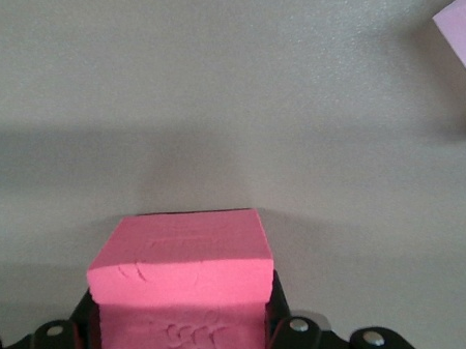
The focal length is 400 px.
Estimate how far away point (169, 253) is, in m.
0.135
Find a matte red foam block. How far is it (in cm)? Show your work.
Pixel: (180, 281)
Endpoints: (94, 299), (268, 299)
Apparent span = 268 - 94 = 174 px
Actual span ≈ 5.7 cm
Depth = focal length * actual span / apparent span = 400 * 5.7 / 174 = 13.1 cm
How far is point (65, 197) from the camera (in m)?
0.191
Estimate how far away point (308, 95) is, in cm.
18.0
